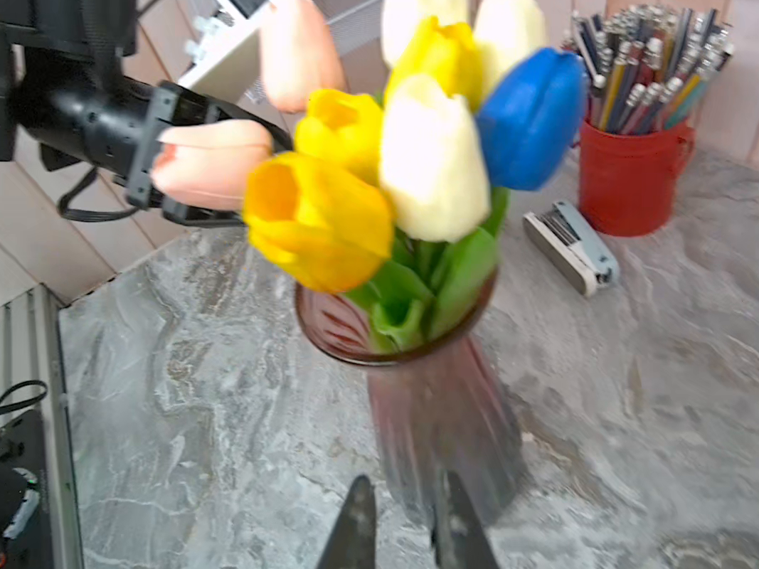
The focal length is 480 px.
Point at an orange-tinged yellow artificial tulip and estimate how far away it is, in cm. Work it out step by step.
Location: (444, 52)
Opposite edges: (400, 57), (481, 68)
Span in pixels = √((481 − 400)² + (68 − 57)²) = 82 px
Real span ≈ 2.9 cm
Distance = focal length × real span ÷ span in pixels = 480 × 2.9 ÷ 82 = 17.0 cm
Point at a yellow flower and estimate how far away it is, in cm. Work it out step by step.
Location: (320, 219)
Opposite edges: (247, 180), (383, 262)
Span in pixels = √((383 − 247)² + (262 − 180)²) = 159 px
Real span ≈ 4.2 cm
Distance = focal length × real span ÷ span in pixels = 480 × 4.2 ÷ 159 = 12.7 cm
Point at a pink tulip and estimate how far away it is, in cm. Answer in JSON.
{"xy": [211, 153], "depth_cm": 20.7}
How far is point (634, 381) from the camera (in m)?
0.384
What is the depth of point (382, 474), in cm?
37.9
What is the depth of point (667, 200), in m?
0.464
